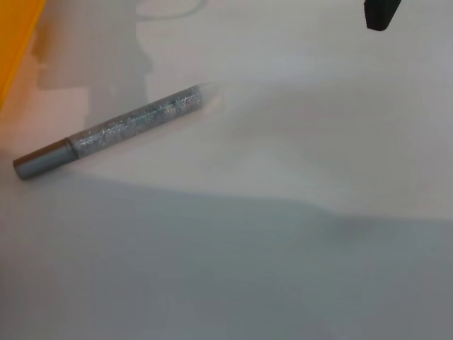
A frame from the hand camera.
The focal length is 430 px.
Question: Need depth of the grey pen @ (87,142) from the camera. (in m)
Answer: 0.240

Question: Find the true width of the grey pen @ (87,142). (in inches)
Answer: 0.5

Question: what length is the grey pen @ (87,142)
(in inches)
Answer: 4.9

